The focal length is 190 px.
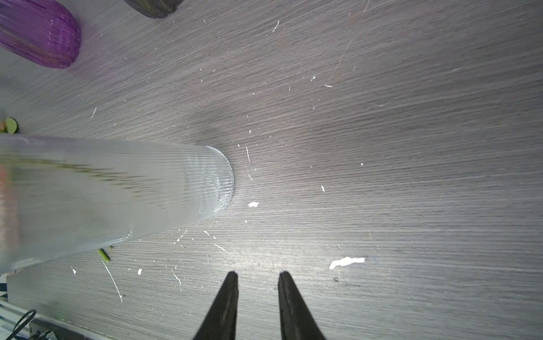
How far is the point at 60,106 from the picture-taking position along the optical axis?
39.1 centimetres

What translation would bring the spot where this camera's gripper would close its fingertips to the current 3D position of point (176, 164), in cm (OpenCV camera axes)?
(-8.1, -5.7, 7.9)

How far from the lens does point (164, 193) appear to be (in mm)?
158

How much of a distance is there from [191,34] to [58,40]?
0.853ft

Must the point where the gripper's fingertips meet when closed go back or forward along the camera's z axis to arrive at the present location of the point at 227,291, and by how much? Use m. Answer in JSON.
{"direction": "back", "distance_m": 0.021}

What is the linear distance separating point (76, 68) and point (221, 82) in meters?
0.34

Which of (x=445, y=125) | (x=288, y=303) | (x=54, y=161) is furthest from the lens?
(x=445, y=125)

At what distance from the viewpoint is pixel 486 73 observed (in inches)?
5.85

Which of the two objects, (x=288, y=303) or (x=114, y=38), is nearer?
(x=288, y=303)

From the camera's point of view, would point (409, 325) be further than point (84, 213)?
Yes

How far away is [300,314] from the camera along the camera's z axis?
6.6cm

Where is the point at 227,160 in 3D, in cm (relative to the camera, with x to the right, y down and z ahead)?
(-4.8, -1.3, 24.1)

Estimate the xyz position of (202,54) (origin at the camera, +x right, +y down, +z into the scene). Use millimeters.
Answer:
(-83, -144, 253)

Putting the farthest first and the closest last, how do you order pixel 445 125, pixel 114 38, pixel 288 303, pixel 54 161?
pixel 114 38 > pixel 445 125 > pixel 54 161 > pixel 288 303

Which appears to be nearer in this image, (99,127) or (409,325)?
(409,325)

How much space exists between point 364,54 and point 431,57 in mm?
53

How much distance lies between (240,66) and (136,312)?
39.6cm

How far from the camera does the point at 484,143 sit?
15.0 centimetres

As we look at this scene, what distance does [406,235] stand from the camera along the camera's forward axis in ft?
0.56

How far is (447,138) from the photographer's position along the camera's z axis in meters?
0.16

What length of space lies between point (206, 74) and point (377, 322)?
321 mm

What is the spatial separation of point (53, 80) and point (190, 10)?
37.1 cm

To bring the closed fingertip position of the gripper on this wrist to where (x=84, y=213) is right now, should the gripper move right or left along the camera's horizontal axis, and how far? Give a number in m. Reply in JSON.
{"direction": "left", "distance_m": 0.106}

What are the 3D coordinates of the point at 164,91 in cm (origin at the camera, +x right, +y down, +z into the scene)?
(-14.8, -10.8, 28.0)

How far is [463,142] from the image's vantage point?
0.15 metres

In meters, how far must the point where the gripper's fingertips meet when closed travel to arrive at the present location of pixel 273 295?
0.15

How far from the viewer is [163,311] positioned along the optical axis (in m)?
0.29
